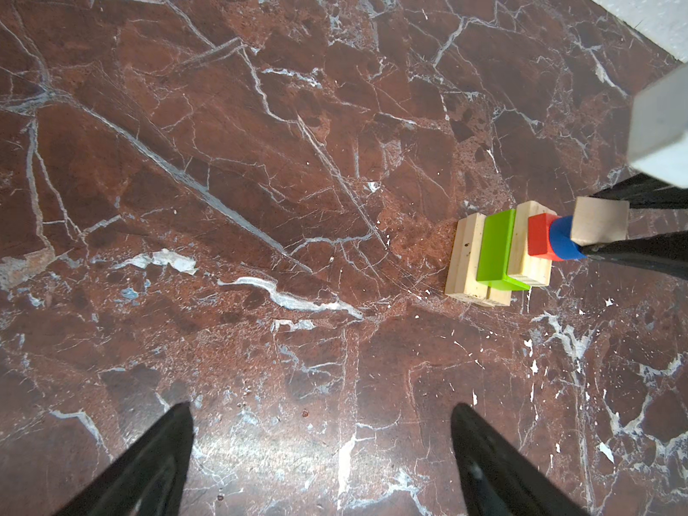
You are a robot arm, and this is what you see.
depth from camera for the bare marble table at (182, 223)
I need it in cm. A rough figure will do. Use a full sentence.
From the lens, the bare marble table at (182, 223) is about 22 cm away.
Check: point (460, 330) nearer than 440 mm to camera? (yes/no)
Yes
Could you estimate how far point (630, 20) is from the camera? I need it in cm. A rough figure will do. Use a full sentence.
Point (630, 20) appears at a camera distance of 46 cm.
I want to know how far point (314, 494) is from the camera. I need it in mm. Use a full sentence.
Relative to the camera, point (314, 494) sits at a depth of 234 mm.
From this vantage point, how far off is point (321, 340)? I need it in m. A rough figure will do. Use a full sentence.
Point (321, 340) has a depth from the camera of 0.25 m.
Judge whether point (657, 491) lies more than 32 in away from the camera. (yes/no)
No
